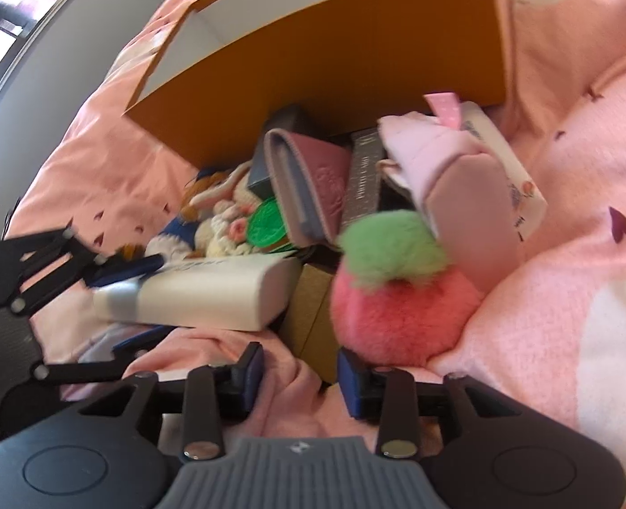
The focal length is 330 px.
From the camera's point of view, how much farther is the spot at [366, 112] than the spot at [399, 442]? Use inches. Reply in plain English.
Estimated 7.0 in.
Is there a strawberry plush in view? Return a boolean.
True
